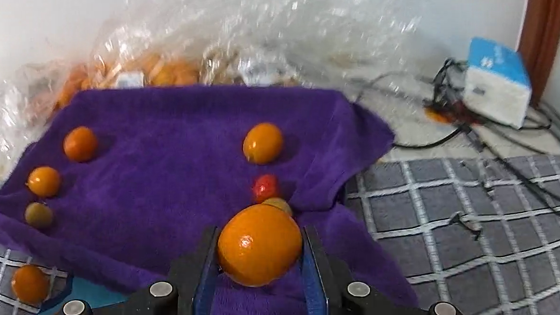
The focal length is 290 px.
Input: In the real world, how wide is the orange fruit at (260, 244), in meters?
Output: about 0.031 meters
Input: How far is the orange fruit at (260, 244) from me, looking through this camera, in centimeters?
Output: about 9.6 centimeters
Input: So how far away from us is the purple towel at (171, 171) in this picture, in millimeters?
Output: about 258 millimeters
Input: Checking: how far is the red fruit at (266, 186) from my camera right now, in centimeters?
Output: about 21.1 centimeters
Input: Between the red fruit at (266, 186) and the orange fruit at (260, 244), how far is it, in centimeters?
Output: about 11.5 centimeters
